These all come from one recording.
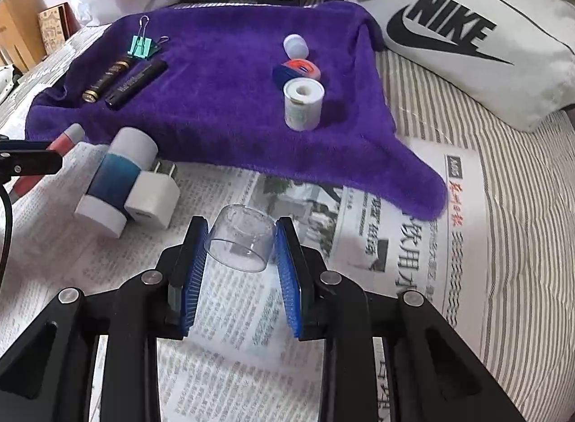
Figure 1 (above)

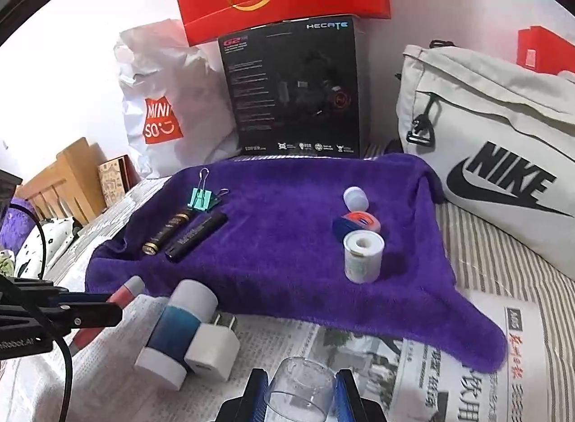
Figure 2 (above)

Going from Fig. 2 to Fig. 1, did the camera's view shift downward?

yes

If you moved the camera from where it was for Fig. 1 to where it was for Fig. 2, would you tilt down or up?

up

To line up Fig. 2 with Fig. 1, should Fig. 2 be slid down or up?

up

